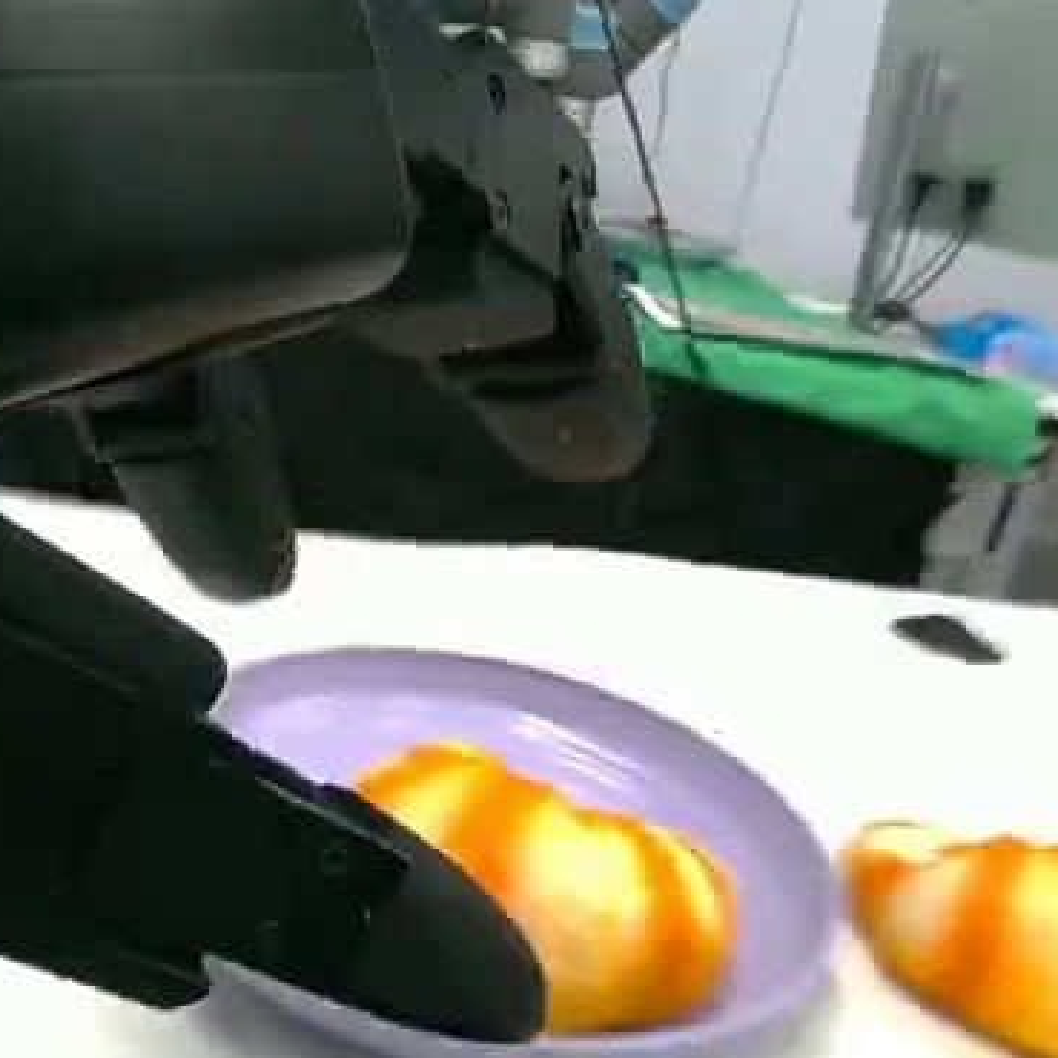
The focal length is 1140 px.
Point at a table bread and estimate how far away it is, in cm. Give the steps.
Pixel: (1033, 933)
Opposite edges: (1007, 1050), (1040, 841)
Size in pixels = √((1040 - 1007)² + (1050 - 841)²) = 212 px
Real size ≈ 5.6 cm
Distance = focal length · real size / size in pixels = 1140 · 5.6 / 212 = 30.1 cm
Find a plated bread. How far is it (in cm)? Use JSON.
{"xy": [563, 884], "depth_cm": 25.5}
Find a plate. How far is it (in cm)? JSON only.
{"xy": [474, 718], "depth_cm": 40.5}
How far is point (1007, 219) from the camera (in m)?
1.334
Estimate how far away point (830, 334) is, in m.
1.112
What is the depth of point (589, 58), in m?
1.321
